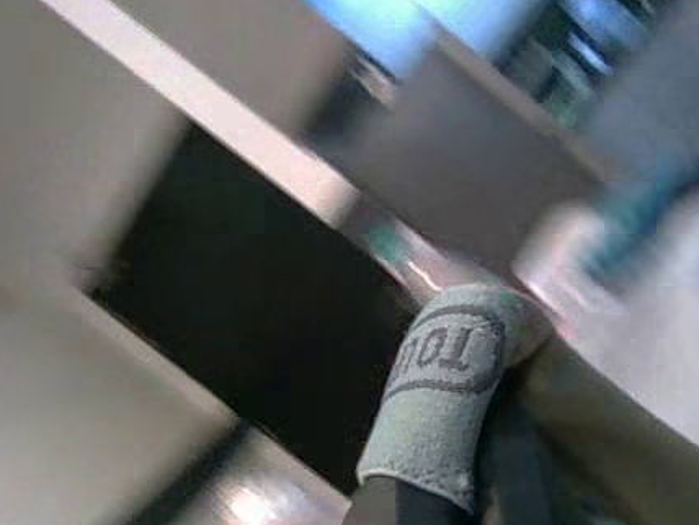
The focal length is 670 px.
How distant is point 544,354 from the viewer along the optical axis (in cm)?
10.0

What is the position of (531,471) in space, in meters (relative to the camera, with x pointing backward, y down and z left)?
(-0.074, 0.024, -0.021)

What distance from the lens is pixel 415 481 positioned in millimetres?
75

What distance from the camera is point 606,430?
0.10m

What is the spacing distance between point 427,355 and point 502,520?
0.03 m

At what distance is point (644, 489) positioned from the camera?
9.5 centimetres

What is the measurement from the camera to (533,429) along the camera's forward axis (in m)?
0.09

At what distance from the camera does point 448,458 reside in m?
0.08

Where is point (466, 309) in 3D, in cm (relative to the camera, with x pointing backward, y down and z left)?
(-9.7, 0.7, -1.7)

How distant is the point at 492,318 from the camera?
0.313 feet

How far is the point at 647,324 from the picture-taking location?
333 millimetres

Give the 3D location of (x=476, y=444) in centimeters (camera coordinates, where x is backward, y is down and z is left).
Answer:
(-8.1, 2.3, -1.6)

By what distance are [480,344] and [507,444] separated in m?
0.02

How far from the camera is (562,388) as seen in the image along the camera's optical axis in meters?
0.10
